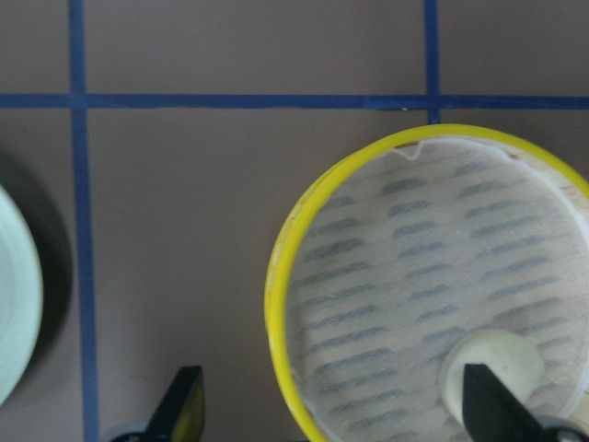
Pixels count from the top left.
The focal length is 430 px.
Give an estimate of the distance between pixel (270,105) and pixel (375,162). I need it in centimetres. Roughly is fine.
9 cm
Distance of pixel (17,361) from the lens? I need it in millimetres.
252 mm
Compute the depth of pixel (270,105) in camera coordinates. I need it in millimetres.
295 mm
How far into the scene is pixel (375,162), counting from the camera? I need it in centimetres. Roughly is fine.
27 cm
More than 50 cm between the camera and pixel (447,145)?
no
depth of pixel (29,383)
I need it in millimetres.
273 mm
